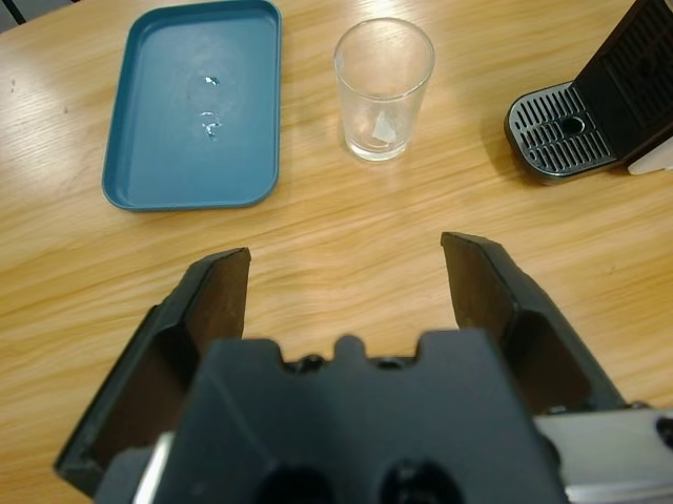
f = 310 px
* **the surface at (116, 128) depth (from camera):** 31.0 cm
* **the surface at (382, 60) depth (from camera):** 26.8 cm
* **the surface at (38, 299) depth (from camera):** 28.7 cm
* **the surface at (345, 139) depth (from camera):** 30.3 cm
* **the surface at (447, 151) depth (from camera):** 29.6 cm
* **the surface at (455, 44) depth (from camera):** 31.9 cm
